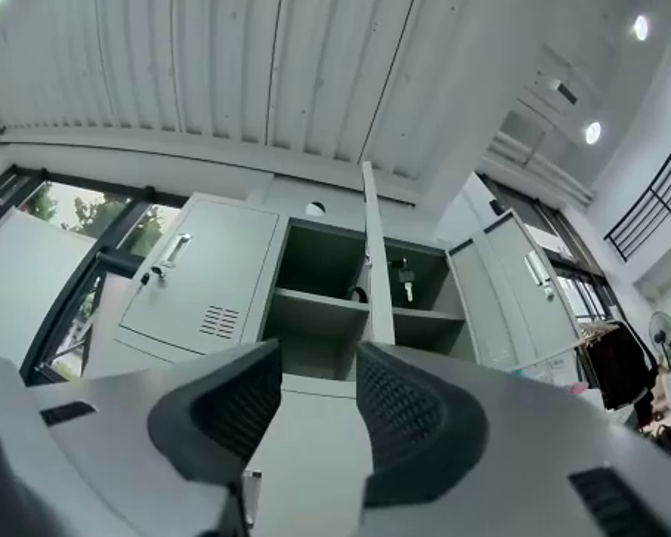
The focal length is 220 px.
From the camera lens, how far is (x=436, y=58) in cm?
98.3

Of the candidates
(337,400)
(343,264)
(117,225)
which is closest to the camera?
(337,400)

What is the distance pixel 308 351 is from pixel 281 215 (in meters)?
0.474

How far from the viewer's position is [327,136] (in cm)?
146.2

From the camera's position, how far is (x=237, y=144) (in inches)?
56.58

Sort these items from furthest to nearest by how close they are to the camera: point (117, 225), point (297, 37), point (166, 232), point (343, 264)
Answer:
1. point (117, 225)
2. point (297, 37)
3. point (343, 264)
4. point (166, 232)

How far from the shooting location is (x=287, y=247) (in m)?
0.749

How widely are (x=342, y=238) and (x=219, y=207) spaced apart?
1.302ft

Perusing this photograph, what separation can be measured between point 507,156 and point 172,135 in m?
5.623

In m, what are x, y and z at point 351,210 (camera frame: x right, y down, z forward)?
(0.113, -0.402, 1.532)

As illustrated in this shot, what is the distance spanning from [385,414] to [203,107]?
1942 millimetres

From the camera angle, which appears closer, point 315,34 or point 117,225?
point 315,34

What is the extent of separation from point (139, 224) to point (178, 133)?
0.806m

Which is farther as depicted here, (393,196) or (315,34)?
(393,196)

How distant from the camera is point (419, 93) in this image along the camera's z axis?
1.185m

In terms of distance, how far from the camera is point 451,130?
1256mm

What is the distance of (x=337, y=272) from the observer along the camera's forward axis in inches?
33.52

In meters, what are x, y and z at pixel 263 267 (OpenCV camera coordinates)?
(-0.176, -0.001, 0.534)

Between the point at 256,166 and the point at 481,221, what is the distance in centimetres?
207.0

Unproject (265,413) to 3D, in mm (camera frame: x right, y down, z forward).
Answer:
(-30, 67, 92)

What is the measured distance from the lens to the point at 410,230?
1.568m

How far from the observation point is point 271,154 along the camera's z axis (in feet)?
4.814

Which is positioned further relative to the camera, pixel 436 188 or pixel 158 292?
pixel 436 188
